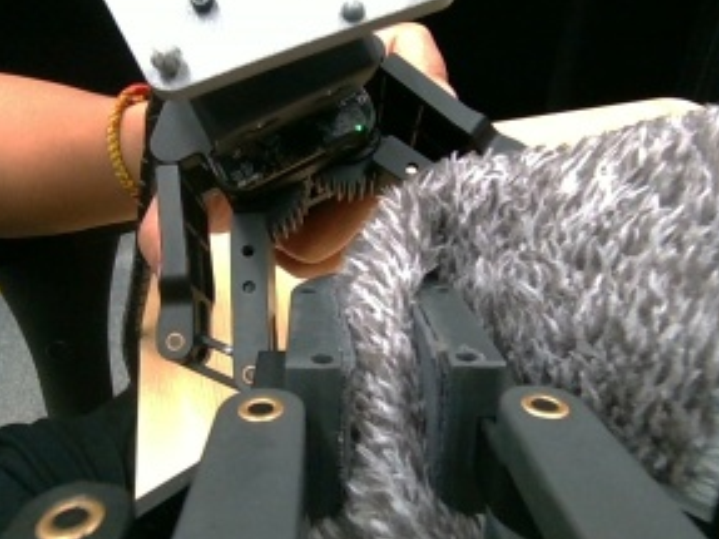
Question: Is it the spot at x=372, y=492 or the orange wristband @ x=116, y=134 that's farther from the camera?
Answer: Looks like the orange wristband @ x=116, y=134.

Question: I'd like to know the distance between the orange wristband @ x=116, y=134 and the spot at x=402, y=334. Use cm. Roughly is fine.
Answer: Roughly 23 cm in a straight line.

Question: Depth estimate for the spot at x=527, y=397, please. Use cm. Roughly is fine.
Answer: The camera is 7 cm from the spot at x=527, y=397.

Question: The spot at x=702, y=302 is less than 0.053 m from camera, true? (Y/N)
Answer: N.

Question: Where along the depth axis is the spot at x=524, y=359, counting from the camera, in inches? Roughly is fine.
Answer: Depth: 4 in.

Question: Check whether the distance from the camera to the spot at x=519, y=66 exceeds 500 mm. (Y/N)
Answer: Y.

